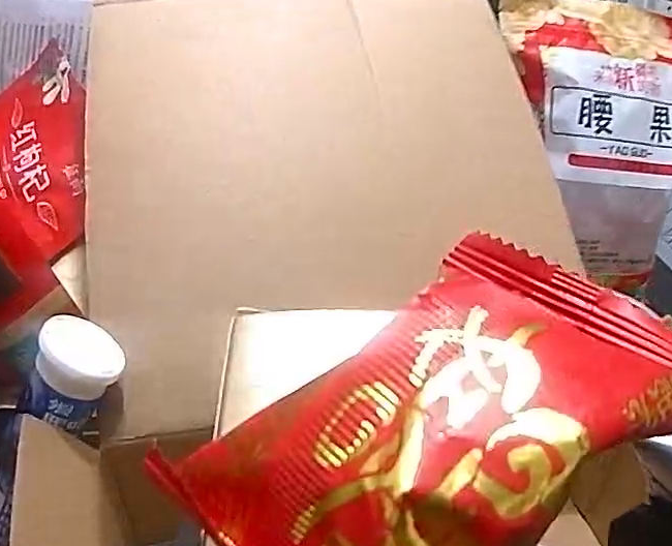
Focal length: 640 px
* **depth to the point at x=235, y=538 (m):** 0.082
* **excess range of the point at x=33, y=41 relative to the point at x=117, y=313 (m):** 0.125
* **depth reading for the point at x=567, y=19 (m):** 0.375
